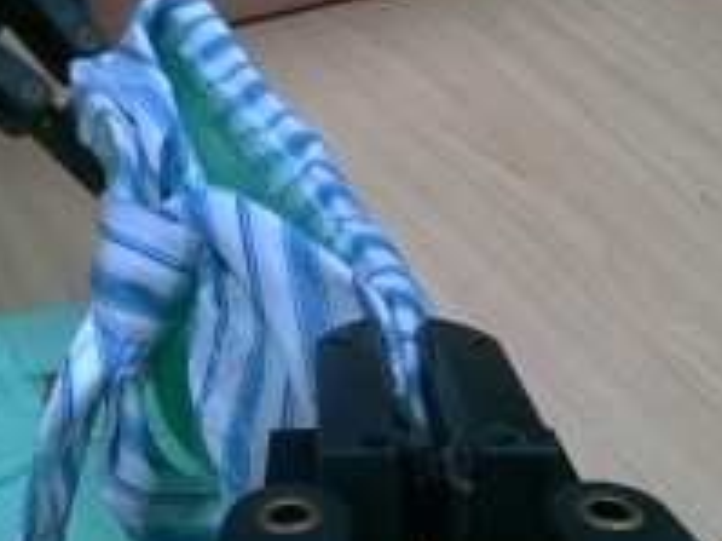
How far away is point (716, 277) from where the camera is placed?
29.3 cm

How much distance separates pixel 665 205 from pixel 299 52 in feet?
0.547

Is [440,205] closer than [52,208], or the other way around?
[52,208]

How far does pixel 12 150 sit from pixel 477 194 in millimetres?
169

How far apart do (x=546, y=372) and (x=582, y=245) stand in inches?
2.57

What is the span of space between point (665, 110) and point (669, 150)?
30 millimetres

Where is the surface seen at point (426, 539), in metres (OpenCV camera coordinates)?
(0.007, 0.029, 0.084)

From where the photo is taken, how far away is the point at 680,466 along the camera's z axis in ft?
0.761

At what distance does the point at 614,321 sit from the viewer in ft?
0.885

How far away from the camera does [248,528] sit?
0.065m

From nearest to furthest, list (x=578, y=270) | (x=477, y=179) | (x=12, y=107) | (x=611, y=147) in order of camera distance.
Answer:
(x=12, y=107), (x=578, y=270), (x=477, y=179), (x=611, y=147)

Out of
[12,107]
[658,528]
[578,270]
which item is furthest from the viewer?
[578,270]

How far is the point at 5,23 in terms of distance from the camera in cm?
22.5

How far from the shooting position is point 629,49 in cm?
40.3

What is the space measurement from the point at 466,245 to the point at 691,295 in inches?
3.24

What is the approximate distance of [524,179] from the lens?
315mm

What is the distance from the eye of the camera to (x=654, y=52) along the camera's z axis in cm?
40.3

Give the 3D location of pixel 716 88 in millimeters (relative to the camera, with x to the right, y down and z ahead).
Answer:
(169, -86, 388)

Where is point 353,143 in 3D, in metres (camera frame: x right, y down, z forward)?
(-0.003, -0.049, 0.314)

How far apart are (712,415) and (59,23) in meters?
0.224

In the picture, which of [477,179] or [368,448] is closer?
[368,448]

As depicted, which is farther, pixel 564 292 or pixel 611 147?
pixel 611 147

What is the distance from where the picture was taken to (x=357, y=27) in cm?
37.4
